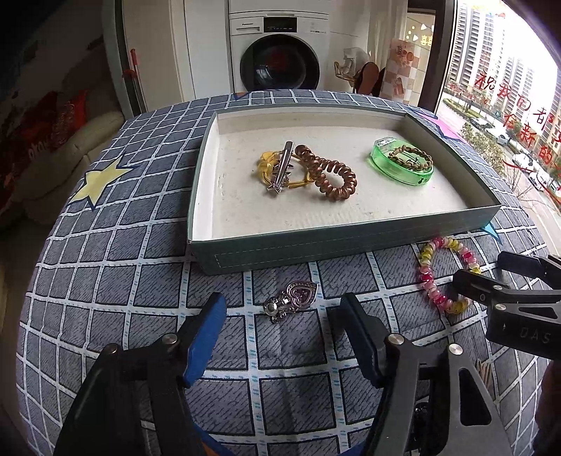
- gripper opening for the heart charm at <293, 298>: 1.6 cm
- the heart charm at <293, 298> camera depth: 12.3 cm
- physical length of the heart charm at <293, 298>: 3.5 cm
